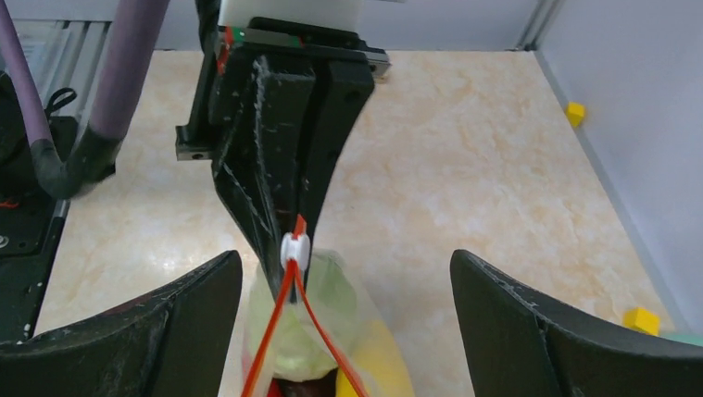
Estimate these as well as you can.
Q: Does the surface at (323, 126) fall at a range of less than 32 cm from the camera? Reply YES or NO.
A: YES.
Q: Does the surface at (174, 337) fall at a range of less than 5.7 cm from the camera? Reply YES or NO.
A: NO.
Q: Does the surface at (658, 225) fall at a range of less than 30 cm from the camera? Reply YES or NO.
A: NO.
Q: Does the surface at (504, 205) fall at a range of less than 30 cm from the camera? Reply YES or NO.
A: NO.
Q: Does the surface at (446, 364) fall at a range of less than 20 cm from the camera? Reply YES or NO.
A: NO.
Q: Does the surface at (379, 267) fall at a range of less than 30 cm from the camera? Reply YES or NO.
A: NO.
